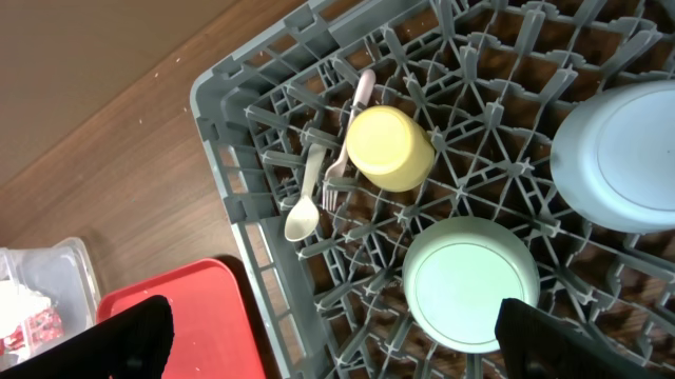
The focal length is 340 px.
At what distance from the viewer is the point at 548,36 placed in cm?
32.8

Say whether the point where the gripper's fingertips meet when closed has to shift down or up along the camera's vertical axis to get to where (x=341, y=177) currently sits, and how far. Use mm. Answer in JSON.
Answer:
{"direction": "up", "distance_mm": 47}

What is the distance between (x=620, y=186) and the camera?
0.769 feet

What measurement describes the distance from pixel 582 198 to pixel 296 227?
0.778 feet

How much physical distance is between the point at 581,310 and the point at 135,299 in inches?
23.27

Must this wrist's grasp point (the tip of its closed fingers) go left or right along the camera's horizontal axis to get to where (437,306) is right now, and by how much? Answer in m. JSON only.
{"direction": "right", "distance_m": 0.084}

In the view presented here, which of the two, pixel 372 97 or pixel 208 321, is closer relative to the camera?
pixel 372 97

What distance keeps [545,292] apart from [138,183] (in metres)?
0.569

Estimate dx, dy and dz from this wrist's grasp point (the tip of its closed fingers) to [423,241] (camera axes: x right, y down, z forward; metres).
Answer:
(0.077, 0.011, 0.202)

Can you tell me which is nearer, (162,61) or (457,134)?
(457,134)

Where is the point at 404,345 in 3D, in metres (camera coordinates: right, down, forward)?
(0.078, 0.176, 0.381)

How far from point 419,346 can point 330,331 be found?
0.103 meters

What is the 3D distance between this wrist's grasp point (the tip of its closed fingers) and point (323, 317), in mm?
332

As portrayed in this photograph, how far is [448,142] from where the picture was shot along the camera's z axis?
355 millimetres

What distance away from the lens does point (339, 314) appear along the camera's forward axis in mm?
403

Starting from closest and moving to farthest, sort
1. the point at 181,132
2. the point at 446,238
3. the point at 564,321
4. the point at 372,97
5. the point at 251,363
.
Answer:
the point at 446,238 → the point at 564,321 → the point at 372,97 → the point at 251,363 → the point at 181,132

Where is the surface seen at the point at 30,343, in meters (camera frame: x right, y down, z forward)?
(-0.512, 0.261, 0.571)

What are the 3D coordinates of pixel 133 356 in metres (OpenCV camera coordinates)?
(-0.046, 0.039, 0.078)

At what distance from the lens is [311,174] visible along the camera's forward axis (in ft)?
1.238

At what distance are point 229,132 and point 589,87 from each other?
1.221ft

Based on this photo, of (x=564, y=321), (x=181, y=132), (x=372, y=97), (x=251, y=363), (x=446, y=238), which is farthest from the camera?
(x=181, y=132)

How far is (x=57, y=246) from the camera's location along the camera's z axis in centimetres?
60.2

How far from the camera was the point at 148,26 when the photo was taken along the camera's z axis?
1.509ft

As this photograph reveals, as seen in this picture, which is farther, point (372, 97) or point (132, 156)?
point (132, 156)

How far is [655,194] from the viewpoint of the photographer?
22.7 cm

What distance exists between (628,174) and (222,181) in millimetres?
341

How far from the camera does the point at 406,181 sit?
313 millimetres
